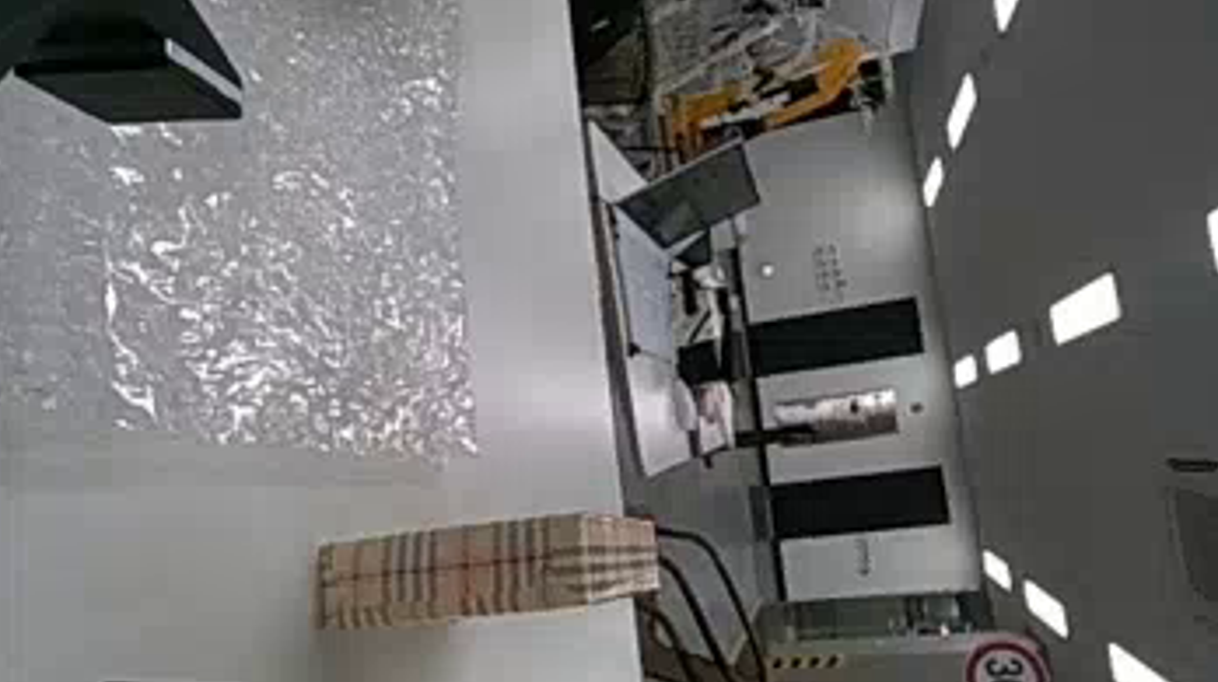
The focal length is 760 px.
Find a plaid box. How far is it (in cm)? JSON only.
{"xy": [558, 561], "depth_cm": 25.0}
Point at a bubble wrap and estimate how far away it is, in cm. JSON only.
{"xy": [222, 274], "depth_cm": 24.9}
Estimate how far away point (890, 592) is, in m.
9.094
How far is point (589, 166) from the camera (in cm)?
123.5
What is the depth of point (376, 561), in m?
0.270
